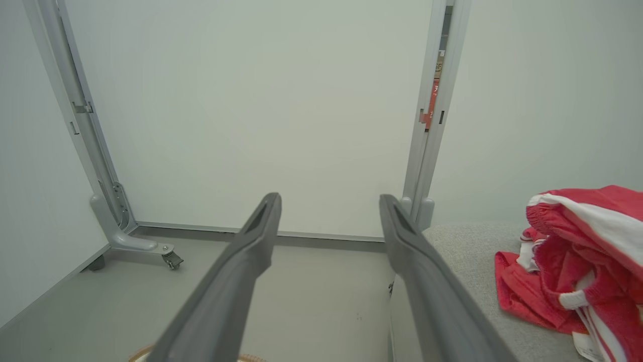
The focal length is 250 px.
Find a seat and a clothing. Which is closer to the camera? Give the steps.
Seat: pixel (467, 247), depth: about 38.7 cm
Clothing: pixel (573, 266), depth: about 25.2 cm
Compare the depths: 25.2 < 38.7
Answer: clothing
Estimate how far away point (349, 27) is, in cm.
59.6
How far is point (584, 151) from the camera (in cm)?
65.0
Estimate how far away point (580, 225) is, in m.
0.21
